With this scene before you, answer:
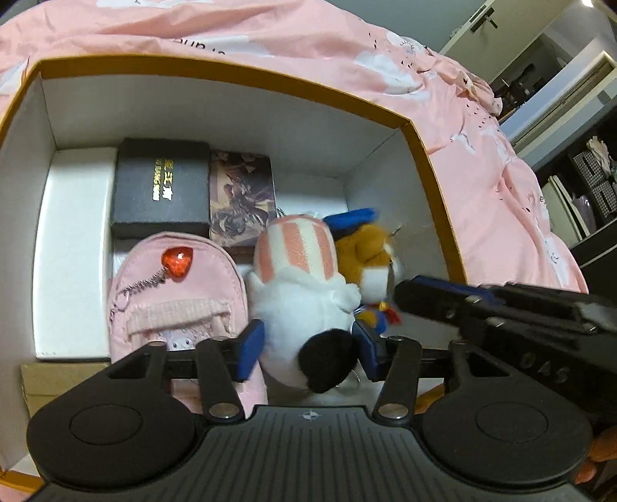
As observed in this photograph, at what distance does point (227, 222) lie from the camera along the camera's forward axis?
8.21 inches

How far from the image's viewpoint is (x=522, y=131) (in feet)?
7.498

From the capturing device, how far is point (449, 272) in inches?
8.00

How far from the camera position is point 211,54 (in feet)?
0.842

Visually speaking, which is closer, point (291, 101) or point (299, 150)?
point (291, 101)

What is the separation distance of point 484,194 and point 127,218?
37.0 centimetres

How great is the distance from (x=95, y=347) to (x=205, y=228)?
0.113 metres

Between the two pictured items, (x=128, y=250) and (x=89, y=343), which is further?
(x=128, y=250)

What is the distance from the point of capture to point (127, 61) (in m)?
0.110

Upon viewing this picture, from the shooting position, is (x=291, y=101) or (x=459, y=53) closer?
(x=291, y=101)

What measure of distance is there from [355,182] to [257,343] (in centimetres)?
21.6

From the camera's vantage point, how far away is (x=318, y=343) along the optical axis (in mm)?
131

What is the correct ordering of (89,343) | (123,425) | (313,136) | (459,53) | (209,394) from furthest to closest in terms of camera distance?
(459,53) > (313,136) > (89,343) > (209,394) > (123,425)

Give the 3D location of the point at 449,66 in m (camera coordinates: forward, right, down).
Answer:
(0.779, 0.502, -0.690)

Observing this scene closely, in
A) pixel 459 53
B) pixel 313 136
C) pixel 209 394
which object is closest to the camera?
pixel 209 394

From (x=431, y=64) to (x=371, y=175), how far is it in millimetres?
820

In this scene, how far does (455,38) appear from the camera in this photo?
1.258 m

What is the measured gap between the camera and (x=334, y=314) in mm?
145

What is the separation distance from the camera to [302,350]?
131 mm

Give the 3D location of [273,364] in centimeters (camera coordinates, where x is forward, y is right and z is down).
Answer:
(13.8, -1.9, 5.4)

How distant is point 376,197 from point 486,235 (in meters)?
0.123

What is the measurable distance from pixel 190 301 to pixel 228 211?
0.088 metres

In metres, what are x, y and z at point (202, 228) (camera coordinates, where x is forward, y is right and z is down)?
(0.194, -0.076, -0.022)
